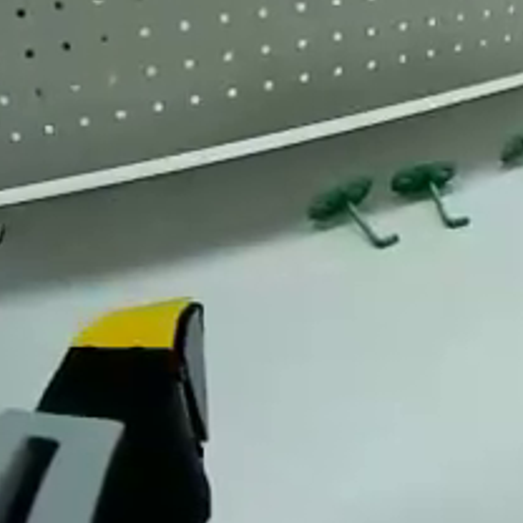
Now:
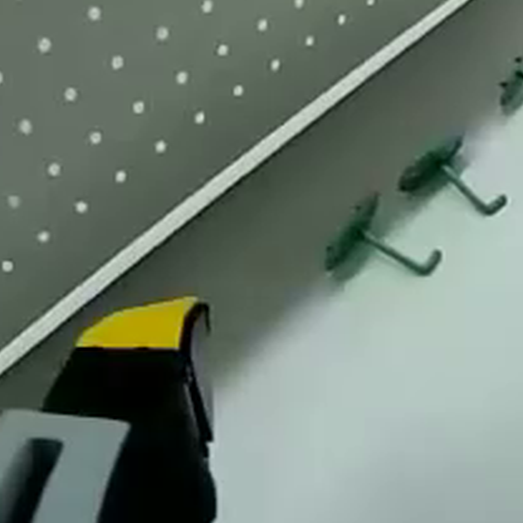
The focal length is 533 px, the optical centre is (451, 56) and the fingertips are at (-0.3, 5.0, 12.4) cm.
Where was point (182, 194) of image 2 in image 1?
[229, 138]
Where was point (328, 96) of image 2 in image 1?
[368, 116]
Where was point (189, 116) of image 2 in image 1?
[261, 81]
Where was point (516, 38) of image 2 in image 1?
out of view
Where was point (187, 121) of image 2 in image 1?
[258, 84]
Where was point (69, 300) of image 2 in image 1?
[111, 172]
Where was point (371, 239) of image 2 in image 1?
[353, 211]
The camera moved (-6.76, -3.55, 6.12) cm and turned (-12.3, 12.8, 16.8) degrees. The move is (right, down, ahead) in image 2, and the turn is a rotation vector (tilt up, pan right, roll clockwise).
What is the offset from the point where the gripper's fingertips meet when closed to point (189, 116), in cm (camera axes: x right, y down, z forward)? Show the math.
In image 1: (261, 81)
Lens distortion: too large to triangulate
Depth ≈ 24.2 cm
Right of the camera ≈ -13.0 cm
Down from the camera ≈ 3.0 cm
Offset = (right, down, depth) - fingertips = (-13.0, 3.0, 24.2) - (-0.3, 5.0, 12.4) = (-12.7, -2.0, 11.8) cm
Would the fingertips close on that exact spot? no
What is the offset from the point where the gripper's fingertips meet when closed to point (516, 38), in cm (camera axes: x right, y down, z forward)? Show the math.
In image 1: out of view, so can't triangulate
Depth ≈ 36.9 cm
Right of the camera = (x - centre x) * depth / focal length = (516 - 451) * 36.9 / 533 = 4.5 cm
Down from the camera = (y - centre y) * depth / focal length = (38 - 56) * 36.9 / 533 = -1.2 cm
Offset = (right, down, depth) - fingertips = (4.5, -1.2, 36.9) - (-0.3, 5.0, 12.4) = (4.8, -6.2, 24.5) cm
Would the fingertips close on that exact spot? no
